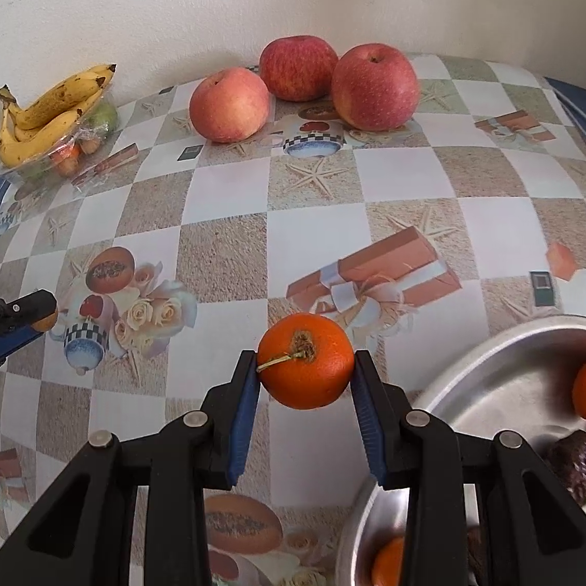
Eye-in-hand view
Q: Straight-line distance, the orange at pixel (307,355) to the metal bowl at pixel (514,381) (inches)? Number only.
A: 5.3
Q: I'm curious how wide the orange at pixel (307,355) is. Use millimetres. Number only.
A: 34
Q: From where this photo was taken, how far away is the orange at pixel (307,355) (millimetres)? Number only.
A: 105
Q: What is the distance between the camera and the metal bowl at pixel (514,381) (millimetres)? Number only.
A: 148
